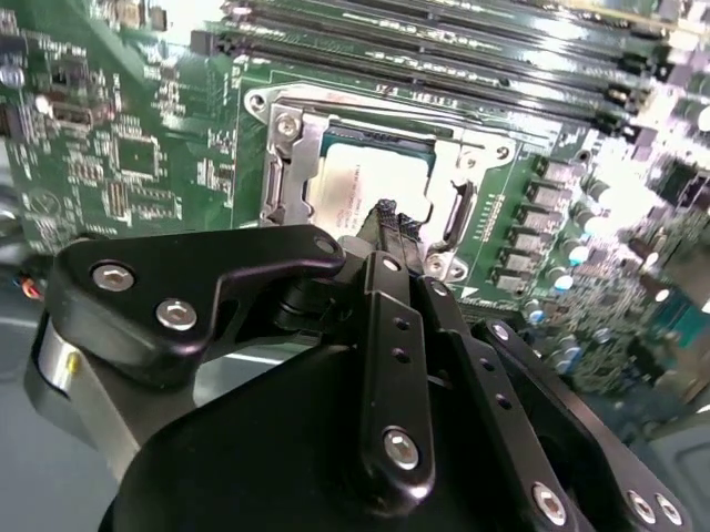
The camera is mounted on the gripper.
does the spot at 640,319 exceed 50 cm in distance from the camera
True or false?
False.

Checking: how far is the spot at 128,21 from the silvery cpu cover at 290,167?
Roughly 7.2 cm.

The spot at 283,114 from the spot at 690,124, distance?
Roughly 15.1 cm.

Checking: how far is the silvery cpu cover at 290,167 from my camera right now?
Roughly 16.7 cm.

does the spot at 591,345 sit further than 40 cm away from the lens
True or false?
False.

